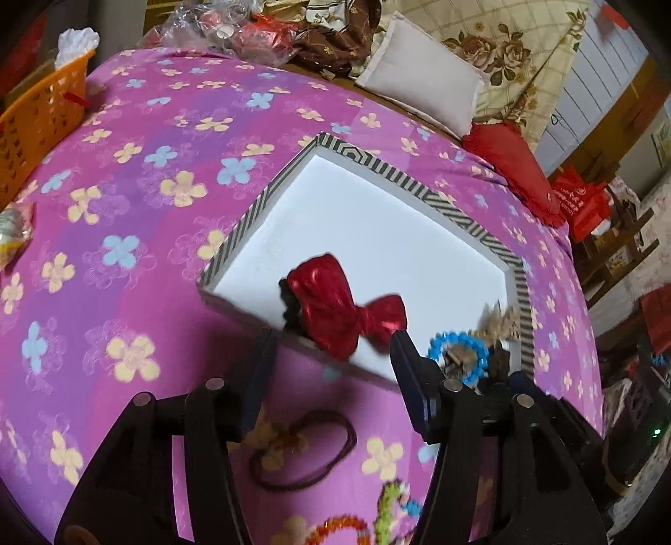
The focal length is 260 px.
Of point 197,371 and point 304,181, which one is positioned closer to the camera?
point 197,371

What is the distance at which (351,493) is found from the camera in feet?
0.456

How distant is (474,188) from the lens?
1.444 feet

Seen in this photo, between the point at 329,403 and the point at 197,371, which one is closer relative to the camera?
the point at 197,371

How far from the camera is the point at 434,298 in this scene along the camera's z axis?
25.3cm

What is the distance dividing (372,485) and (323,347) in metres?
0.122

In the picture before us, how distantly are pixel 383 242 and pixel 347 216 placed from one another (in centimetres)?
4.5

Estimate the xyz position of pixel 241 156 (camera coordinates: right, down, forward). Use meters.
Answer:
(-0.094, -0.123, 0.238)

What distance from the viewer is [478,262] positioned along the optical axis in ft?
1.026

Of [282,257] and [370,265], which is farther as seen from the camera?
[370,265]

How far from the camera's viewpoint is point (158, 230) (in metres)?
0.184

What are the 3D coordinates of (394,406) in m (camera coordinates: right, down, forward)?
(0.050, 0.106, 0.185)

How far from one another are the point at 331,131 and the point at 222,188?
0.673 feet

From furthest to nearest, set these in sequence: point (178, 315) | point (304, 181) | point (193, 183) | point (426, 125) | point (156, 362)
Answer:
point (426, 125), point (304, 181), point (193, 183), point (178, 315), point (156, 362)

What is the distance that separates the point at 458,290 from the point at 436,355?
0.097 m

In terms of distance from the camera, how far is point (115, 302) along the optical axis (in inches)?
5.70

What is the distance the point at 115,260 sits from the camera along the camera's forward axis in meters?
0.157

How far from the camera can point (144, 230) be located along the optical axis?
17.9cm

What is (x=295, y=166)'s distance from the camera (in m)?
0.240

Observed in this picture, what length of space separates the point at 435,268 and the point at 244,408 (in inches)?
10.04

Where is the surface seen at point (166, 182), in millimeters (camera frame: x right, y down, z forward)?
(-156, -86, 196)

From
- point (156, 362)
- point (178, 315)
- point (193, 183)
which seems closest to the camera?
point (156, 362)

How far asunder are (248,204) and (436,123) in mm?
714
